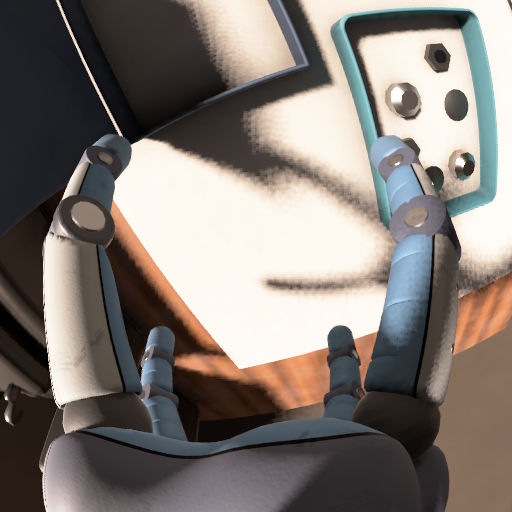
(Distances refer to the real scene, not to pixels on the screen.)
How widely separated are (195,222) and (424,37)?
253mm

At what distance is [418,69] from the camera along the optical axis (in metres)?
0.15

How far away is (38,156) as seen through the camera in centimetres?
9.2

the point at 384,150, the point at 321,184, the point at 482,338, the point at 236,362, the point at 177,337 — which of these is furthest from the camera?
the point at 482,338

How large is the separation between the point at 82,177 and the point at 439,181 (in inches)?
10.28

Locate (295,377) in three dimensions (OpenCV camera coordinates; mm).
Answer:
(62, 190, 385)

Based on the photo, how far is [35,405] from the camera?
1189mm

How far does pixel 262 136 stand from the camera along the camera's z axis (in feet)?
0.61

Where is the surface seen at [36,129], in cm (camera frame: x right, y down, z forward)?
(-10.9, -6.3, 9.0)

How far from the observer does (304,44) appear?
0.14 m

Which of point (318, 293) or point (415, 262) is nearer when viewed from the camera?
point (415, 262)

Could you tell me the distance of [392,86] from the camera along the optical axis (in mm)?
153

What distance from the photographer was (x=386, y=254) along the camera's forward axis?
247mm

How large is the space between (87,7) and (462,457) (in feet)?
7.76

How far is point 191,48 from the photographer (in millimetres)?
144

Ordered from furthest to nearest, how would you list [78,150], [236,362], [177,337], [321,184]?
[236,362]
[177,337]
[321,184]
[78,150]

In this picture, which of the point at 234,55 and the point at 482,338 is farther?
the point at 482,338

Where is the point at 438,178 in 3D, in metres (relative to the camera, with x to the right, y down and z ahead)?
(0.166, -0.071, 0.196)

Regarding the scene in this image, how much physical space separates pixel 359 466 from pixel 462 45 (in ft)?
0.92

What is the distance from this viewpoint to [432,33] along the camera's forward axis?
0.412 ft

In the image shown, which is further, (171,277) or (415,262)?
(171,277)

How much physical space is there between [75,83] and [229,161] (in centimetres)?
12.7

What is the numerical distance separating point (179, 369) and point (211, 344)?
0.298 feet
